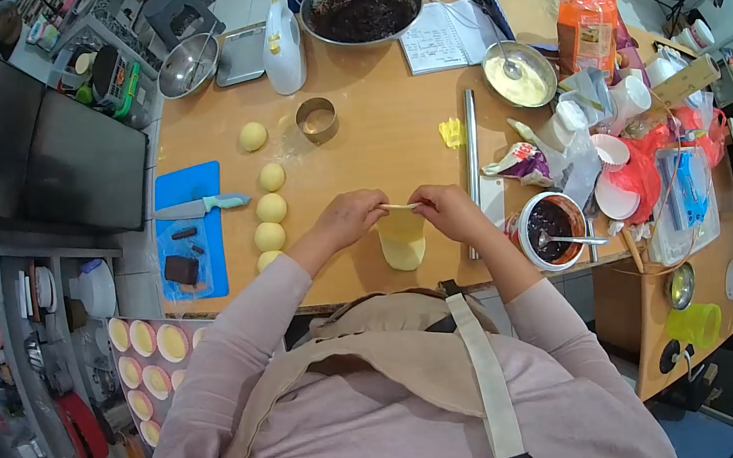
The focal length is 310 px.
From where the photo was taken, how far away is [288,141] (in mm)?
625

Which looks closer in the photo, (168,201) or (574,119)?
(574,119)

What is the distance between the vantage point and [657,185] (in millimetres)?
433

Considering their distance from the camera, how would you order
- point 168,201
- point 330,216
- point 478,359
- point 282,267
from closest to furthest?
1. point 478,359
2. point 282,267
3. point 330,216
4. point 168,201

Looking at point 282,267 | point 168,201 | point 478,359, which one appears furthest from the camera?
point 168,201

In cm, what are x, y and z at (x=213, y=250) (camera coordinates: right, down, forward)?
(-33.1, 4.6, 60.6)

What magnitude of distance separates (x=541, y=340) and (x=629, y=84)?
0.609 metres

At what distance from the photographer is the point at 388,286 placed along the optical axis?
577mm

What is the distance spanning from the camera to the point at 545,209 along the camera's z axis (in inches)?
19.67

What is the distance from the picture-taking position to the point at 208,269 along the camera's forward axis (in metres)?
0.592

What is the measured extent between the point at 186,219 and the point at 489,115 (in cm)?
71.0

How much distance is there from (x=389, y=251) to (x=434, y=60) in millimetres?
435

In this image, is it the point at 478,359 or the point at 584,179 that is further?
the point at 584,179

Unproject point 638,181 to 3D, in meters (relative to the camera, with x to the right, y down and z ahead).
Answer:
(0.565, -0.100, 0.453)

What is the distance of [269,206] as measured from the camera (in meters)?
0.583

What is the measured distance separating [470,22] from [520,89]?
225mm

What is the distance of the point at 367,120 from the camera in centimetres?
60.8

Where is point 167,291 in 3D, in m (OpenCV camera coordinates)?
(-0.469, 0.143, 0.598)

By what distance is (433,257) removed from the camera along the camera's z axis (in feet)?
1.898

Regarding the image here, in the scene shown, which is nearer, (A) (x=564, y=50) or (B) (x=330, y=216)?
(B) (x=330, y=216)

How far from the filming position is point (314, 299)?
0.609 m

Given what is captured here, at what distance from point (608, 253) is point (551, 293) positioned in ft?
1.283

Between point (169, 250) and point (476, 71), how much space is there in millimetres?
821
